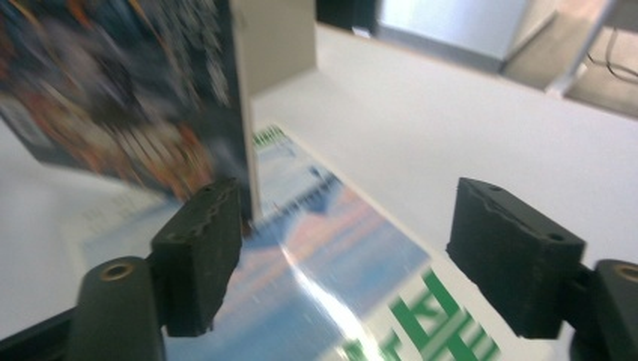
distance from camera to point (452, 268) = 20 cm
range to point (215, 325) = 18 cm
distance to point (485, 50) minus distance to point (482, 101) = 123 cm
